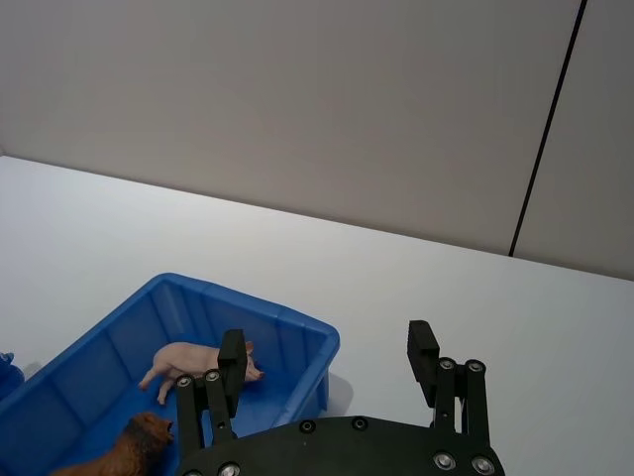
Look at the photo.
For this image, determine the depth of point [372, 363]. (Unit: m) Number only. 0.347
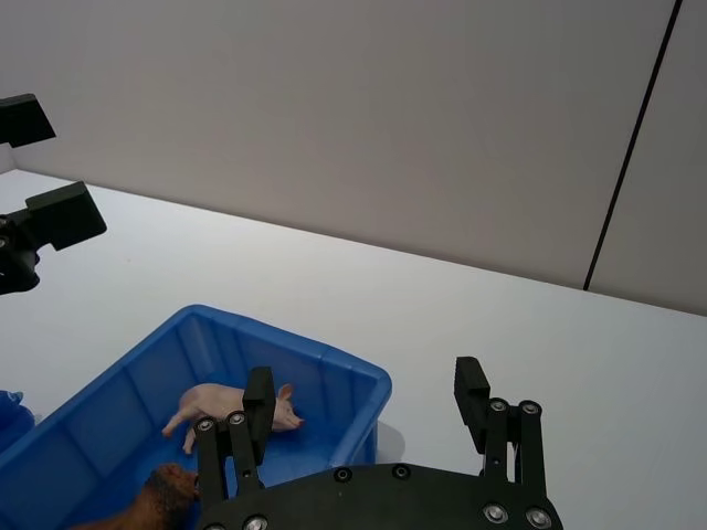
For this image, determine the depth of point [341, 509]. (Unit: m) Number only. 0.102
